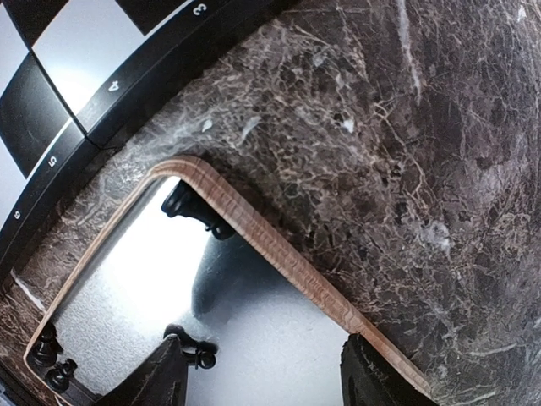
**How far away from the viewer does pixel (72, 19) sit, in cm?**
Approximately 6.3 cm

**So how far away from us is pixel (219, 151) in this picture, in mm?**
Approximately 91 mm

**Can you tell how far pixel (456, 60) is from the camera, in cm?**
Approximately 7.7 cm

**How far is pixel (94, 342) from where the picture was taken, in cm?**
Approximately 11.9 cm

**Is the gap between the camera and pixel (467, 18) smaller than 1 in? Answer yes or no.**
No

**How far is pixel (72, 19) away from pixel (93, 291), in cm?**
Approximately 10.7 cm

